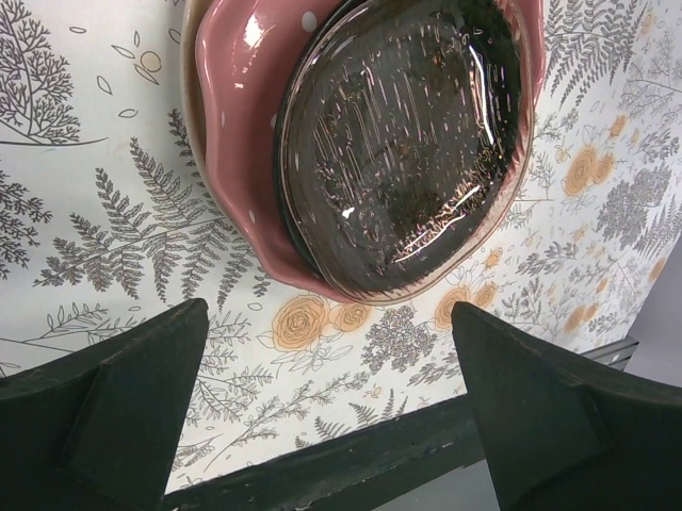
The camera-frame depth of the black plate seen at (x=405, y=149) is 198 mm.
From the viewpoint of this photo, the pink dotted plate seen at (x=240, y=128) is 162 mm away.
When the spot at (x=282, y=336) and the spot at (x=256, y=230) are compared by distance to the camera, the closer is the spot at (x=256, y=230).
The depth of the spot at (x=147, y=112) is 164 mm.
